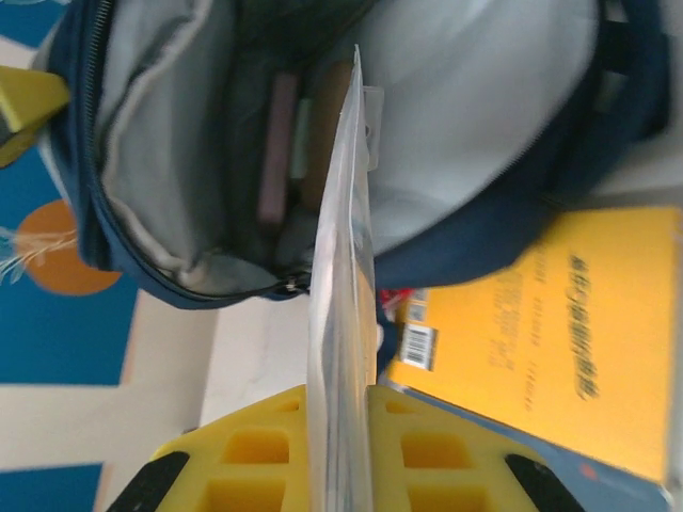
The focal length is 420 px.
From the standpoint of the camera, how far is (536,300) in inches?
11.05

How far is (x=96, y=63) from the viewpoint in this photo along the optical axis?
0.187 metres

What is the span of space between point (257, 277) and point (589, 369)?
0.221 meters

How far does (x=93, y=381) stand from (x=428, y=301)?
23.96 inches

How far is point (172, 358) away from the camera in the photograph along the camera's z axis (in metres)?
0.762

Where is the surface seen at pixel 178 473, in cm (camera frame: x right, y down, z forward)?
(-2.3, 3.0, 5.8)

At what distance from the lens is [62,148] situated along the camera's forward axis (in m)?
0.232

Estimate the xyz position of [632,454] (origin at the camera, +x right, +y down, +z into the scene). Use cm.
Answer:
(15.8, 10.7, 22.4)

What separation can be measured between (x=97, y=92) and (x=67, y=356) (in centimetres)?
62.5

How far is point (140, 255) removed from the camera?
0.206 m

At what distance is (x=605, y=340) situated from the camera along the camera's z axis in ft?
0.796

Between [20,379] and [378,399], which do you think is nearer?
[378,399]

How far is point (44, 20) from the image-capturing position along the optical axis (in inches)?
26.58

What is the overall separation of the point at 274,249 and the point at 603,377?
232mm

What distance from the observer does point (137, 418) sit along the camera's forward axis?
724mm

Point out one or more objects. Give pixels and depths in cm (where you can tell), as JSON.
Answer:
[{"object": "open grey-lined bag", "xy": [161, 160], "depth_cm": 21.6}, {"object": "packet", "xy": [342, 267]}]

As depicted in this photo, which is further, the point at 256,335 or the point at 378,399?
the point at 256,335

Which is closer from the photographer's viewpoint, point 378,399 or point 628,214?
point 378,399
